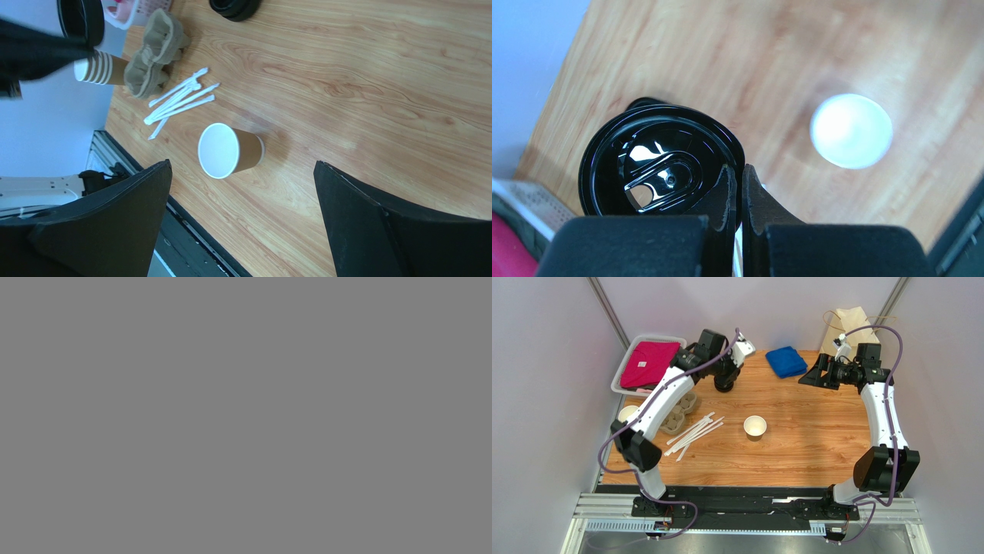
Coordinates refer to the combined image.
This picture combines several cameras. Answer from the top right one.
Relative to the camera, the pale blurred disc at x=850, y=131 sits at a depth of 0.304 metres.
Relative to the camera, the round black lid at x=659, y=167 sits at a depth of 0.150 metres.
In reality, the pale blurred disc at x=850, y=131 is 0.097 metres wide.
